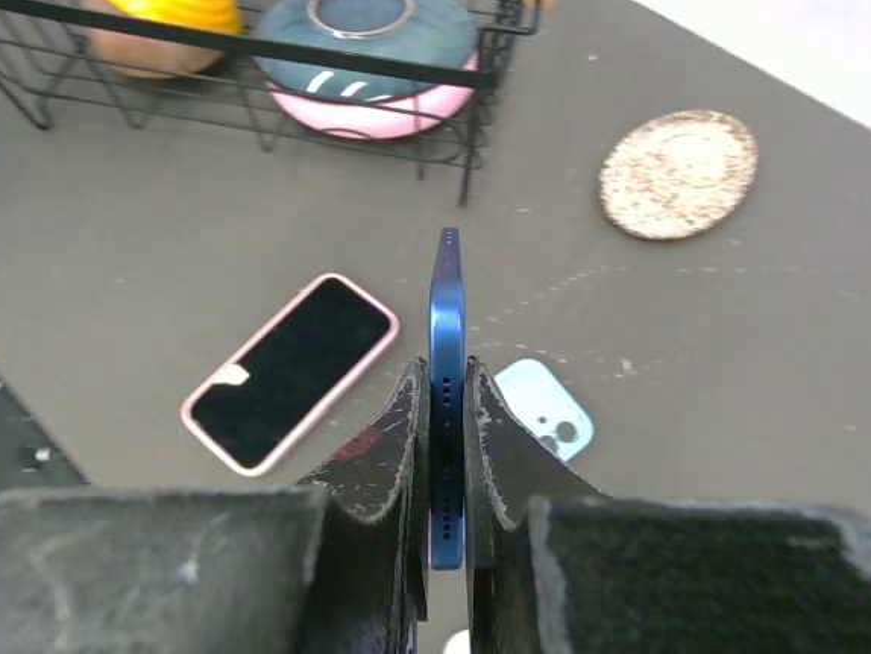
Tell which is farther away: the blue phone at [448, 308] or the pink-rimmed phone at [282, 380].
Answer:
the pink-rimmed phone
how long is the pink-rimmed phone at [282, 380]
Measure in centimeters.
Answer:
15.4cm
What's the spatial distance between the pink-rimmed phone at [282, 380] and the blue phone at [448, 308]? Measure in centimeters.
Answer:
32.2cm
